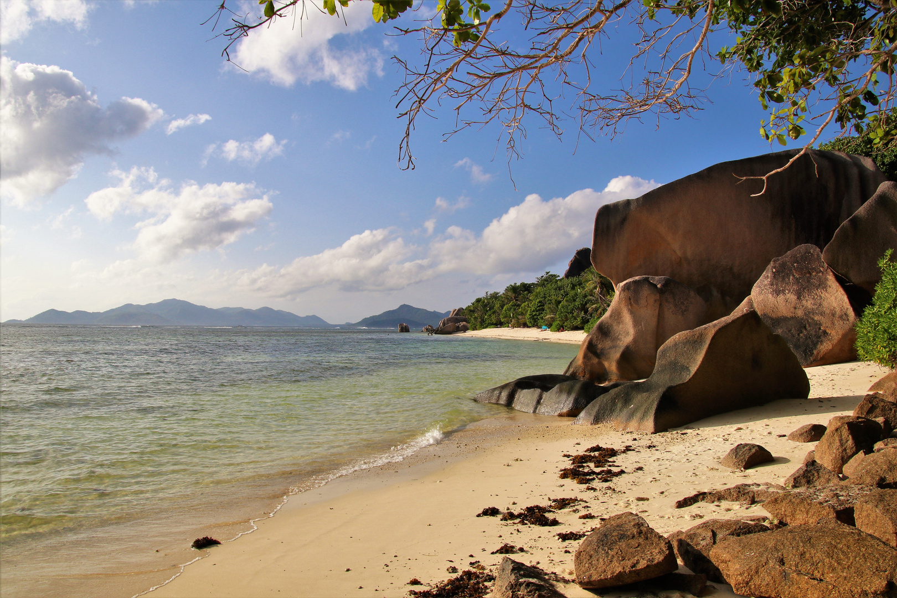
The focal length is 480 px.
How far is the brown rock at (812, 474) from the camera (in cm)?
333.2
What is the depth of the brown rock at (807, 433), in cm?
495.7
